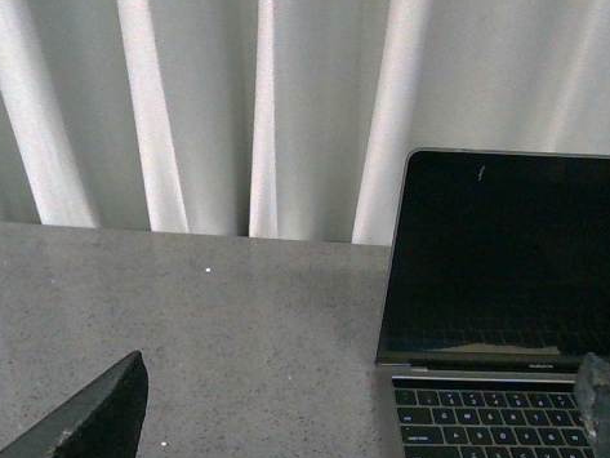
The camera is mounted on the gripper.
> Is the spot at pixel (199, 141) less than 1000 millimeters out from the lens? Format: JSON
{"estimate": true}
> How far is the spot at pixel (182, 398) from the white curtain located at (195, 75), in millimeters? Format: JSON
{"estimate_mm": 330}
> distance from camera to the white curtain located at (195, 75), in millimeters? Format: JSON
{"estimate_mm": 554}
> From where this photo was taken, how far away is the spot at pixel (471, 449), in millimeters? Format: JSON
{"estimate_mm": 376}
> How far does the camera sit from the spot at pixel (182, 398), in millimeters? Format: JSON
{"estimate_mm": 420}
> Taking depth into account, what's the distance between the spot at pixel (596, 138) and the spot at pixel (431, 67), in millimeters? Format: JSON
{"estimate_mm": 202}
